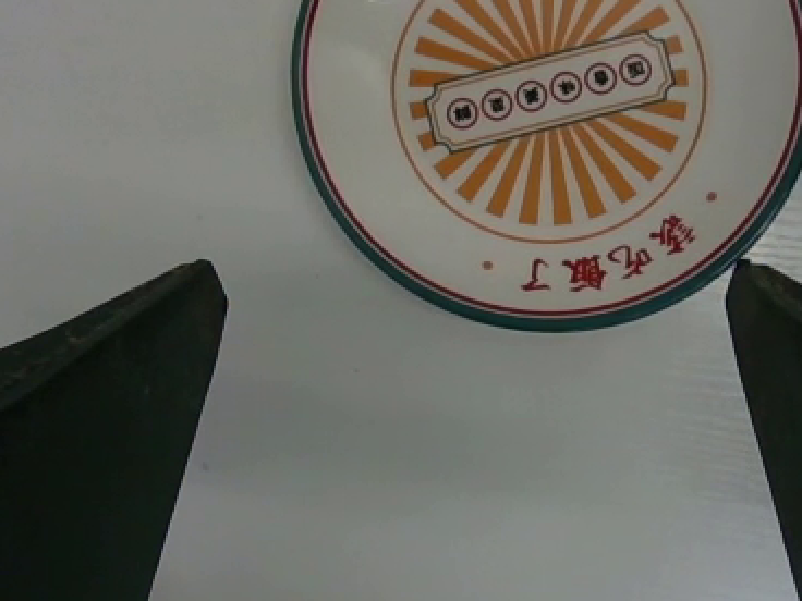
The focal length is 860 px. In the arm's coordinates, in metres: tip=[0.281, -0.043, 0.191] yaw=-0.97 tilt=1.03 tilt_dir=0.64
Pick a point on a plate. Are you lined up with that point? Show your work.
Plate: at (556, 53)
Where the gripper would land if lowered vertically: (514, 298)
Error right in the picture ≈ 0.017 m
Error up in the picture ≈ 0.097 m
Picture right, in the arm's axes = (cos(yaw), sin(yaw)) = (cos(-0.97), sin(-0.97)) = (0.565, -0.825)
Picture up, in the arm's axes = (-sin(yaw), cos(yaw)) = (0.825, 0.565)
Move = error right × picture right + error up × picture up = 0.017 × (0.565, -0.825) + 0.097 × (0.825, 0.565) = (0.090, 0.041) m
Target = tip + move = (0.281, -0.043) + (0.090, 0.041) = (0.371, -0.002) m
Length of the move = √(0.090² + 0.041²) = 0.099 m
Lined up (within 0.02 m)? 0.099 ≥ 0.02, so no
